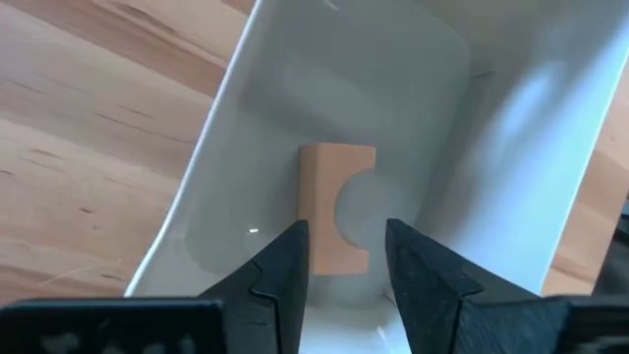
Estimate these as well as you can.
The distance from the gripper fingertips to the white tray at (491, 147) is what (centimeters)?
10.7 cm
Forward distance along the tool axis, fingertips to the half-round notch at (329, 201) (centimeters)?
4.4 cm
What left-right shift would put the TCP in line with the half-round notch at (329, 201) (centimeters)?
0.6 cm to the left
